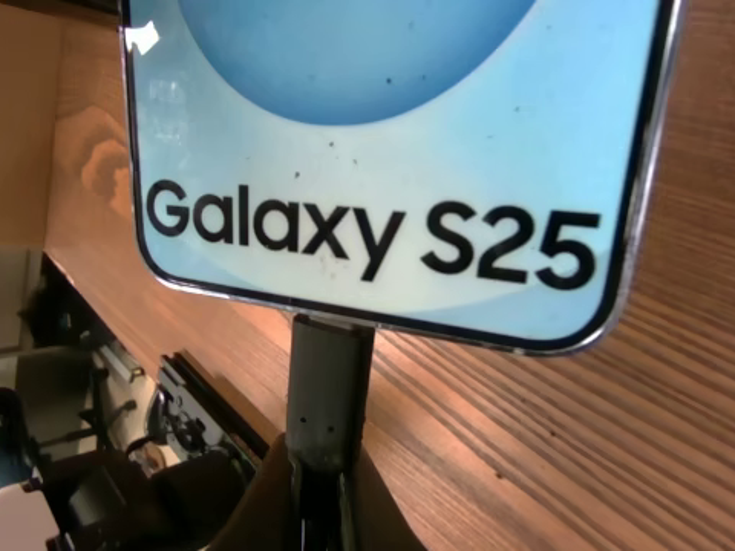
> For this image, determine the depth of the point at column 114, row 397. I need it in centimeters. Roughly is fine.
The distance from the camera to the point at column 114, row 397 is 242 cm.
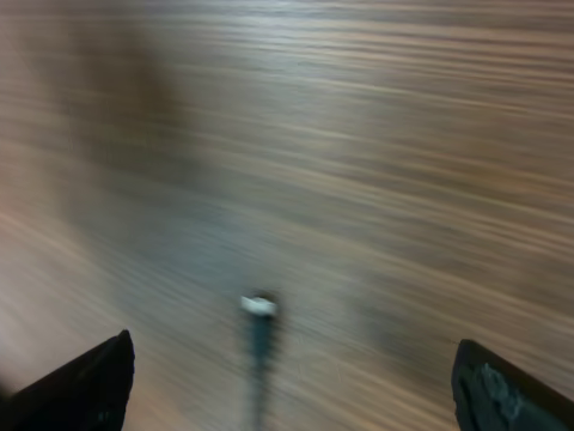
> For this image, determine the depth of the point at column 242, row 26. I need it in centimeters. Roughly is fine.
The distance from the camera to the point at column 242, row 26 is 13 cm.
